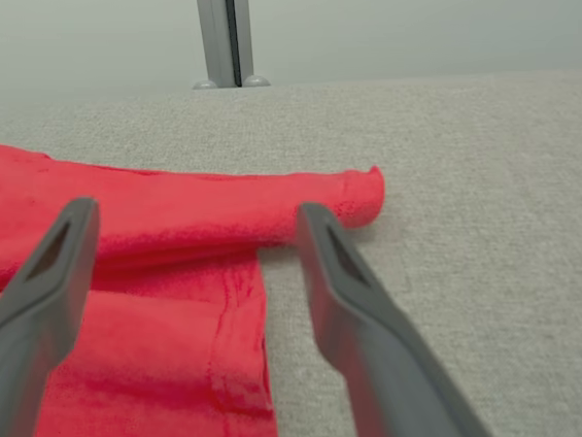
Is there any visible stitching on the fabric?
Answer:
Yes, there are lines that look like stitching near the edge of the fabric.
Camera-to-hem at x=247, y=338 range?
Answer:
Somewhere near 0.162 m.
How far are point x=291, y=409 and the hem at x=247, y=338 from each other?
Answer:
Straight line: 0.032 m.
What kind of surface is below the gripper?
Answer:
A flat, speckled grey surface
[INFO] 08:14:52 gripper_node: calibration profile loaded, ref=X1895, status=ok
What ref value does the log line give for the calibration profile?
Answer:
The log line gives the ref value as X1895.
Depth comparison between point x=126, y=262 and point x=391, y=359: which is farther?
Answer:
Point x=126, y=262, I'd say.
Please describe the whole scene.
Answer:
Two grey gripper fingers reach in from the bottom of the view, over a piece of bright red fabric that lies loosely folded on a grey surface. Behind it is a pale, plain background with a grey metal-looking upright post near the top.
